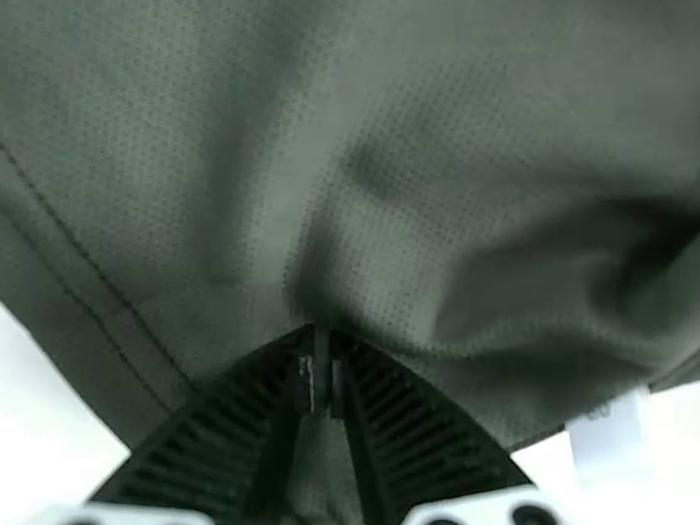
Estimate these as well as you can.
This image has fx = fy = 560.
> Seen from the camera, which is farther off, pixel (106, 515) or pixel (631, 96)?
pixel (631, 96)
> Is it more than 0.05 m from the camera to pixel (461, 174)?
Yes
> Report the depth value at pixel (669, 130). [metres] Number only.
0.12
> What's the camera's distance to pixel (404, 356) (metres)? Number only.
0.13
